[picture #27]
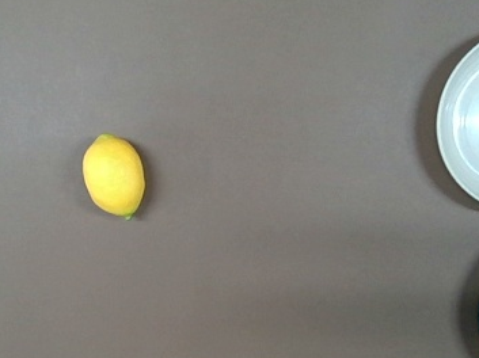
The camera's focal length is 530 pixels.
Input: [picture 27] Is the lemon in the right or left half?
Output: left
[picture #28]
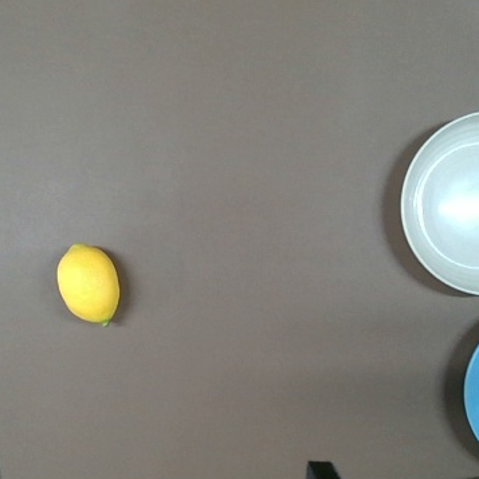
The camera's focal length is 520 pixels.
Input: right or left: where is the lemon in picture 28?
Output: left
